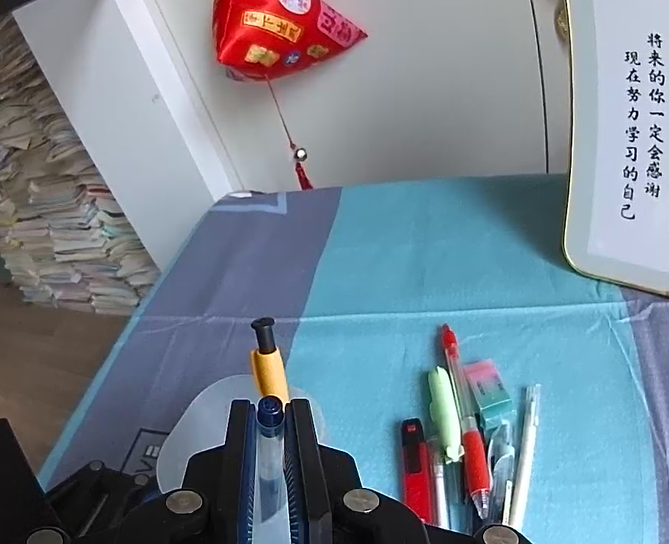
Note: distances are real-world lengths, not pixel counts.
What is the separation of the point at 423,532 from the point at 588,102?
310 mm

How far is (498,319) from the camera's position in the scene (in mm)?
305

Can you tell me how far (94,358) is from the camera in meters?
1.17

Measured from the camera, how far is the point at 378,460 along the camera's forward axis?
251 mm

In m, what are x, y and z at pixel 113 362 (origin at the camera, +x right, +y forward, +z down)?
(-0.196, 0.367, 0.080)

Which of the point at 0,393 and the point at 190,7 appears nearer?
the point at 190,7

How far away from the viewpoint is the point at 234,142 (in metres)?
0.73

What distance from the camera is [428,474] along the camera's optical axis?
22.9 centimetres

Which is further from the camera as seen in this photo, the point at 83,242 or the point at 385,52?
the point at 83,242

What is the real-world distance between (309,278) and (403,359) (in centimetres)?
12.3

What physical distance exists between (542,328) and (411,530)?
10.11 inches

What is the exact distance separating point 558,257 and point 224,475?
0.33 m

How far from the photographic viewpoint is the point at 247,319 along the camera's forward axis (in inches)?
14.48

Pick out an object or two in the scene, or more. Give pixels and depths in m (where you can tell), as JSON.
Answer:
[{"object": "blue pen", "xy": [268, 416]}, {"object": "teal eraser", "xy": [493, 391], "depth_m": 0.253}]

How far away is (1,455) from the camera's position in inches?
3.96

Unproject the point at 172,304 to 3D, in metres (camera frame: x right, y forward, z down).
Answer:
(-0.152, 0.408, 0.030)

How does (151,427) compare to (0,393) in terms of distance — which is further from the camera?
(0,393)

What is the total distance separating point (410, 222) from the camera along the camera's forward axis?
0.41 metres
